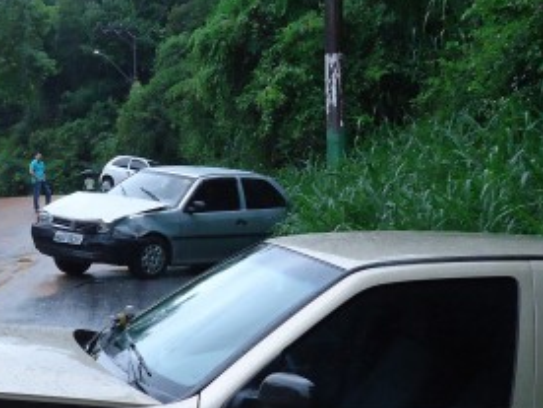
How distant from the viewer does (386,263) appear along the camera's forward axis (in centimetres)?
410

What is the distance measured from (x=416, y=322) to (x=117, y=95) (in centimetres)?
6632

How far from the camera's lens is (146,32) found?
67.5m

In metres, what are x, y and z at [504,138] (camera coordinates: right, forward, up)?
(2.14, 11.09, 0.59)

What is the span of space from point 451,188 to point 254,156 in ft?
49.9

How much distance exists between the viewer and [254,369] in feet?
12.5

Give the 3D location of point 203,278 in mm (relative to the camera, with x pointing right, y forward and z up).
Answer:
(-292, 5030, -321)

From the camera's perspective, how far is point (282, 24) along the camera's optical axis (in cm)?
2408

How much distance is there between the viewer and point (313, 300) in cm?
399

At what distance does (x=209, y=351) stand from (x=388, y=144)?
12.3 meters

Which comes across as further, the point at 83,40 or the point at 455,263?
the point at 83,40

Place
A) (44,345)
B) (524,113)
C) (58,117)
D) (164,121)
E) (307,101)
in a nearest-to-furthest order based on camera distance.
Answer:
(44,345), (524,113), (307,101), (164,121), (58,117)

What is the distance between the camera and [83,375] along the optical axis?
4103mm

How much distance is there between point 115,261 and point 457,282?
11.8 meters

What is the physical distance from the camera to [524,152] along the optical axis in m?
10.1

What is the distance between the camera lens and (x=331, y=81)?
720 inches

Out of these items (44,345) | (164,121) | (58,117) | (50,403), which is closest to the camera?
(50,403)

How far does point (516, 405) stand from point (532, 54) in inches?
370

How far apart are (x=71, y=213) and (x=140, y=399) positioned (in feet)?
41.4

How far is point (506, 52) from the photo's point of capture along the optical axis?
43.5 ft

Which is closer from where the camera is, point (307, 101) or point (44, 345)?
point (44, 345)

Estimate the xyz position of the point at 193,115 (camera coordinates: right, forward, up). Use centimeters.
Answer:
(-205, 3108, 232)

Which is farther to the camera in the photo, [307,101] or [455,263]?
[307,101]
